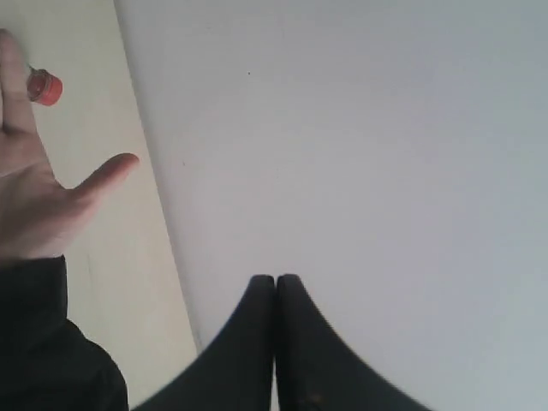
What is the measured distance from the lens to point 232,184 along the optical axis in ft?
1.77

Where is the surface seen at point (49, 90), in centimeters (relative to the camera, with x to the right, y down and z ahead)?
(-20.8, -9.2, 39.7)

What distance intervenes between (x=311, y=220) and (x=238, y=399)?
0.44 metres

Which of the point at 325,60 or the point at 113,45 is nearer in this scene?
the point at 325,60

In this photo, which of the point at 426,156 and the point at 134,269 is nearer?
the point at 426,156

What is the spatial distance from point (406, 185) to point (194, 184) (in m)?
0.27

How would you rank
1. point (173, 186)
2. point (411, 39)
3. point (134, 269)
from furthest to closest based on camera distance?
point (173, 186)
point (134, 269)
point (411, 39)

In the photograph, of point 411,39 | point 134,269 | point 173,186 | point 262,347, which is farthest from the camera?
point 173,186

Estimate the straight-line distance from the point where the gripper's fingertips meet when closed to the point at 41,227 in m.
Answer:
0.22

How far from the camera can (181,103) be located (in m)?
0.54

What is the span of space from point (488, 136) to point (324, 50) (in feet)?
0.61

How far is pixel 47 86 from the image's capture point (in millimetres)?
394

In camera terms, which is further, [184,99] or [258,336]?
[184,99]

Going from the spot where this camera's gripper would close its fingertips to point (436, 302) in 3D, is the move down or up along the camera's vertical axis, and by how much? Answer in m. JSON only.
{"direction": "down", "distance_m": 0.092}

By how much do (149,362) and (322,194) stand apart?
0.964 ft

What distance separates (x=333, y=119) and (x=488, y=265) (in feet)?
0.72

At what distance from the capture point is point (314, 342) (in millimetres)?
82

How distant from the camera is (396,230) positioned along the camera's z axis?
46.4 cm

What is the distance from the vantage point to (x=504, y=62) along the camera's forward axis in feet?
1.28

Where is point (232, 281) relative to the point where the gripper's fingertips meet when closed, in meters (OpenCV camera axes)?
(-0.054, 0.093, 0.450)

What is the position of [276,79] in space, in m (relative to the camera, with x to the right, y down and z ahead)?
(0.004, -0.126, 0.484)

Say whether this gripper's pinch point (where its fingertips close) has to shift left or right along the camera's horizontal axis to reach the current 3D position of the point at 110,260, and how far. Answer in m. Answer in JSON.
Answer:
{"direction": "left", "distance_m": 0.185}

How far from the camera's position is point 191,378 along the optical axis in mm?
69

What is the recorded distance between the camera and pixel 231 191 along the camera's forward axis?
0.54 m

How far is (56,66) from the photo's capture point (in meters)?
0.46

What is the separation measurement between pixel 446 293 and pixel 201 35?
1.332ft

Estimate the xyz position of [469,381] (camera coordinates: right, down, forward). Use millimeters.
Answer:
(216, 212, 468)
